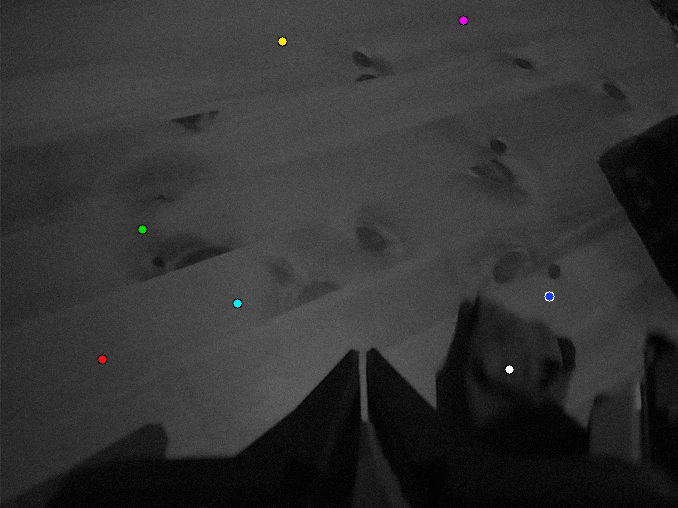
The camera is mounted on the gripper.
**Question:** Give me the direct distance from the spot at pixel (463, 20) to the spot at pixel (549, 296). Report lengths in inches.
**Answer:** My estimate is 10.2 in.

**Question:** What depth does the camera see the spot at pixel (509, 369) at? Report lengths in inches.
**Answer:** The spot at pixel (509, 369) sits about 11.6 in away.

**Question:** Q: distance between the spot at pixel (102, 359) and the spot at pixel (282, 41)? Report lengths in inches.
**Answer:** I'd say 9.8 in.

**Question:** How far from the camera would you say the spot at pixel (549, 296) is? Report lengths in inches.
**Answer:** Roughly 14.1 in from the viewpoint.

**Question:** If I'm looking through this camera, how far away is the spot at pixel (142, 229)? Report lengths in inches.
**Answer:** 10.7 in from the camera.

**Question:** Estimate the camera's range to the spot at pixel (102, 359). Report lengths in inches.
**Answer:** Its depth is about 9.5 in.

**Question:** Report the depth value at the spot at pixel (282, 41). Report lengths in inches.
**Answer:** Estimated at 13.8 in.

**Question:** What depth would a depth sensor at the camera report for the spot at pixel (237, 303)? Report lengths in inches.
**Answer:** The depth is 10.8 in.

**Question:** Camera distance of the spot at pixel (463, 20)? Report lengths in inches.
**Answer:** Maybe 17.0 in.

